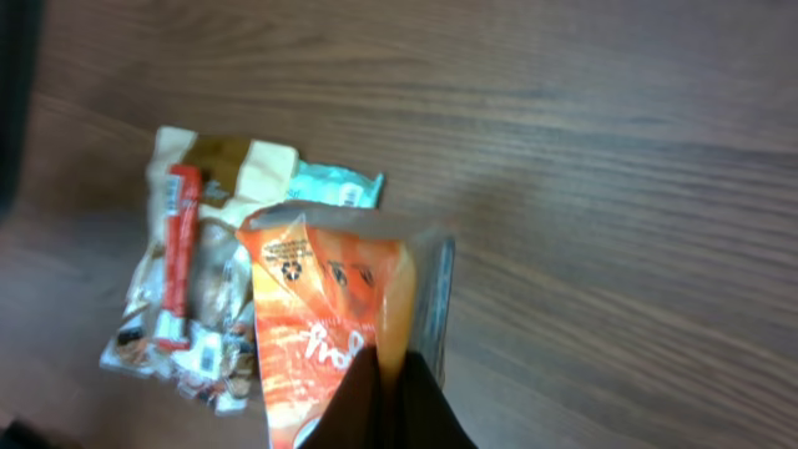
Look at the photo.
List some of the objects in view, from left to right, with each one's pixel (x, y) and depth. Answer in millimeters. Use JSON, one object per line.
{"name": "clear plastic packet", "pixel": [201, 337], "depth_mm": 335}
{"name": "teal packet", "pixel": [328, 185], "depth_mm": 314}

